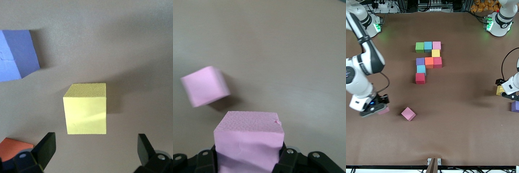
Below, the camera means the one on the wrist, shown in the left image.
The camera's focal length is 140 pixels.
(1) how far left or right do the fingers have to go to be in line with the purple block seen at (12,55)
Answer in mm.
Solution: 106 left
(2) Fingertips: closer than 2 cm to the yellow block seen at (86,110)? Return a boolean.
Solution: false
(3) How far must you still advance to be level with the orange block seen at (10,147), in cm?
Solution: 10.6
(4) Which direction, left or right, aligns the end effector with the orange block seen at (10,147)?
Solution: left
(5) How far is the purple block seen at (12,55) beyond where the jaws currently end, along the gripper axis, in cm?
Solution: 1.8
